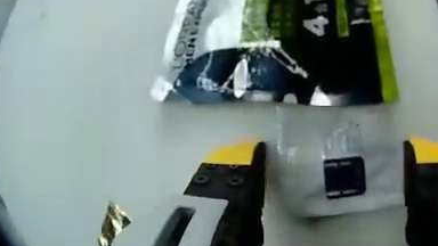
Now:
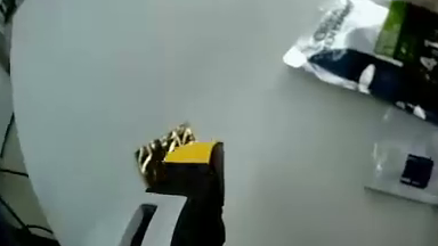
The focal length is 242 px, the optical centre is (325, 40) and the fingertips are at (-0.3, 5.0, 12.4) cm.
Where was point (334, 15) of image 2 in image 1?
[191, 15]
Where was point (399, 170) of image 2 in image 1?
[320, 184]
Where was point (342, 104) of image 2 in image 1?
[224, 124]
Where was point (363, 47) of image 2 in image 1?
[228, 40]
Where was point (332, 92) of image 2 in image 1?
[212, 113]
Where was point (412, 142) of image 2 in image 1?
[323, 143]
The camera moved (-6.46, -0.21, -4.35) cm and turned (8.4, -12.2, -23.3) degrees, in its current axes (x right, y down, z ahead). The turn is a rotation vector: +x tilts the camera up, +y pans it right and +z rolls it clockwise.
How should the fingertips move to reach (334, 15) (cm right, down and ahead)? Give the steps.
Match in image 1: (191, 15)
Lens distortion: too large to triangulate
Depth: about 23.1 cm
Right of the camera = (x - centre x) * depth / focal length = (334 - 325) * 23.1 / 242 = 0.9 cm
Down from the camera = (y - centre y) * depth / focal length = (15 - 40) * 23.1 / 242 = -2.4 cm
Offset = (right, down, depth) - fingertips = (0.9, -2.4, 23.1) - (-0.3, 5.0, 12.4) = (1.2, -7.4, 10.7) cm
Between the fingers? no
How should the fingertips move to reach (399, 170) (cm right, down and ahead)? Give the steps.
Match in image 1: (320, 184)
Lens distortion: too large to triangulate
Depth: about 14.5 cm
Right of the camera: about 5.2 cm
Down from the camera: about 9.0 cm
Offset = (right, down, depth) - fingertips = (5.2, 9.0, 14.5) - (-0.3, 5.0, 12.4) = (5.5, 4.0, 2.1) cm
Between the fingers? no
